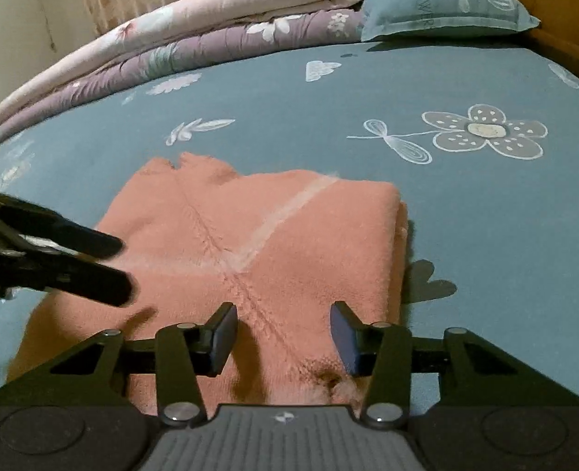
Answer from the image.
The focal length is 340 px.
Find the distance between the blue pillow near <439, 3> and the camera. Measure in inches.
roughly 22.7 inches
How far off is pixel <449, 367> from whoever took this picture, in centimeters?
roughly 7.6 centimeters
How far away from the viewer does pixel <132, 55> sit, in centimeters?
roughly 87.4 centimeters
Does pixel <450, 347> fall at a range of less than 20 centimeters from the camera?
yes
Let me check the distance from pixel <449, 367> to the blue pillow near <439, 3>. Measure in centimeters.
roughly 79.4 centimeters
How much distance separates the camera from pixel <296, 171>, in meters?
roughly 0.269 meters
